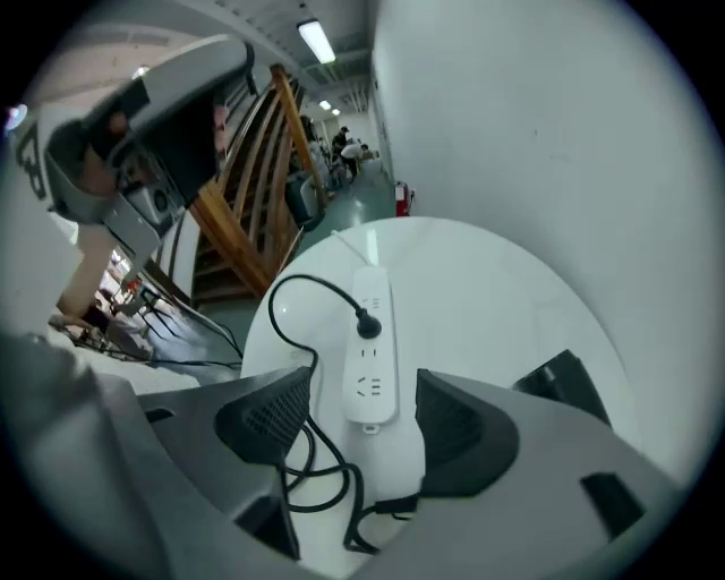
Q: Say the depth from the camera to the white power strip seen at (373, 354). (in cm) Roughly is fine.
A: It's 17cm away.
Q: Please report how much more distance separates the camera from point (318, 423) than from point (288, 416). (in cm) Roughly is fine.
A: by 9cm
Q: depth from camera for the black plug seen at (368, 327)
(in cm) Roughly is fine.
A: 19cm from the camera.
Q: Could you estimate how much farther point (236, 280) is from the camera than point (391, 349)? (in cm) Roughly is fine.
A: Point (236, 280) sits 145cm further back.
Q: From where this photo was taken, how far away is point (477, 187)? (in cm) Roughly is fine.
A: That's 48cm.
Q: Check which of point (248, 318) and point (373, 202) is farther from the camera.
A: The farther one is point (373, 202).
